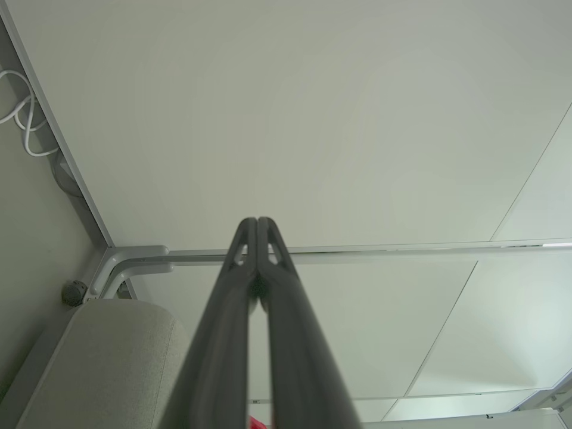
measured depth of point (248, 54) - 55.2 centimeters.
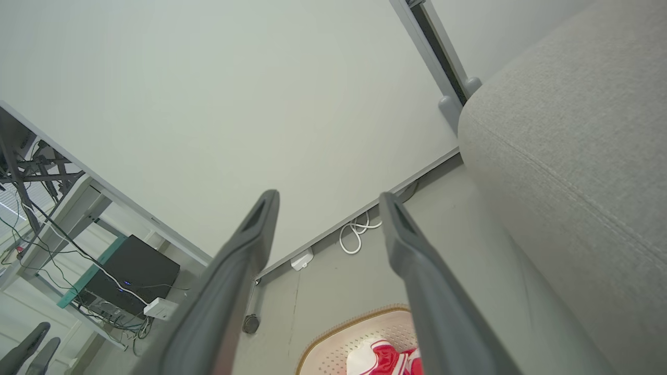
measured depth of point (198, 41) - 60.0 centimeters.
